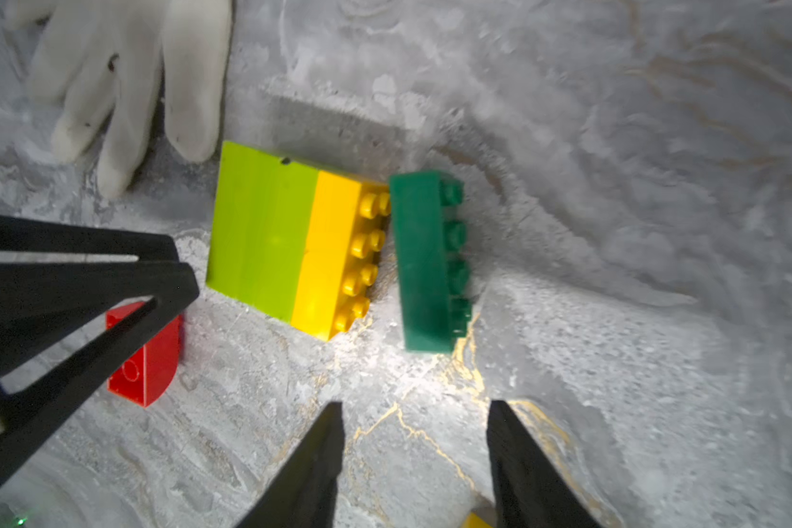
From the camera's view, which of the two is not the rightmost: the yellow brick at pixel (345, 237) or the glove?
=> the glove
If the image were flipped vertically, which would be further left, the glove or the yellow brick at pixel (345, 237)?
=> the glove
